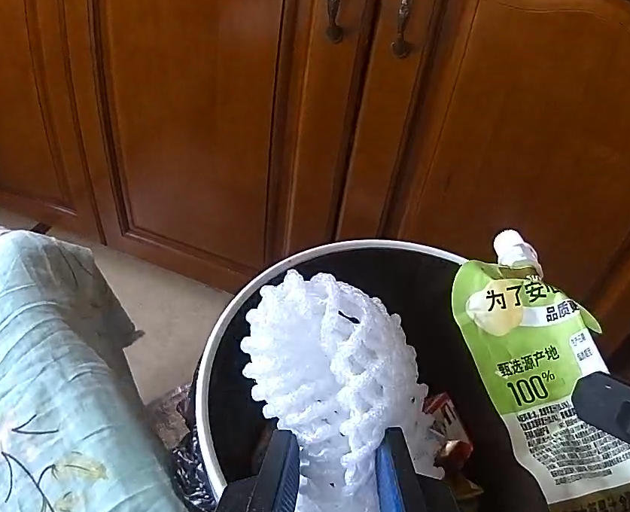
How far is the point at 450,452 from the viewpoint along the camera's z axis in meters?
0.232

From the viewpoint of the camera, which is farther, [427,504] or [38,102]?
[38,102]

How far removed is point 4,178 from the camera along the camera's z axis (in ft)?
2.857

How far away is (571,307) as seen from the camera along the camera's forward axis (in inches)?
6.20

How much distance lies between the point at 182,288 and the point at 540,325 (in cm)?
77.6

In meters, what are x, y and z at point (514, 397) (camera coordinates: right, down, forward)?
(0.072, 0.049, 0.151)

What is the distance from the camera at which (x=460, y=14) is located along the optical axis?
0.412 metres

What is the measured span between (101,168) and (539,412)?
2.532 feet

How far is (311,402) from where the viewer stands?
0.111 metres

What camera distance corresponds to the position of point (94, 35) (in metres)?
0.564

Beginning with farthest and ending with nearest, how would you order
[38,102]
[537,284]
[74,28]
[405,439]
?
[38,102] → [74,28] → [537,284] → [405,439]

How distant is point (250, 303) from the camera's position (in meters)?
0.227

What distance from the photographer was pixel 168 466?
197 millimetres

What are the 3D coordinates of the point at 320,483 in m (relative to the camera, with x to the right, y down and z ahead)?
(0.001, 0.062, 0.117)

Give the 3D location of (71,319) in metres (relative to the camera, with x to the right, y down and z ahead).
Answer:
(-0.153, 0.035, 0.261)

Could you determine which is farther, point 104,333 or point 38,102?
point 38,102

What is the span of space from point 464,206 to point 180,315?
20.99 inches

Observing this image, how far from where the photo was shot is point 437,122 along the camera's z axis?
0.496m

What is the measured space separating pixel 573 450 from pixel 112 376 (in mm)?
226

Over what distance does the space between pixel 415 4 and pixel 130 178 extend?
52.6 centimetres

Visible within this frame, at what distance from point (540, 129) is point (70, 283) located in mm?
468

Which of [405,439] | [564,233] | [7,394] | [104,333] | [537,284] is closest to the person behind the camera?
[405,439]

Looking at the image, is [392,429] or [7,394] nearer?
[392,429]
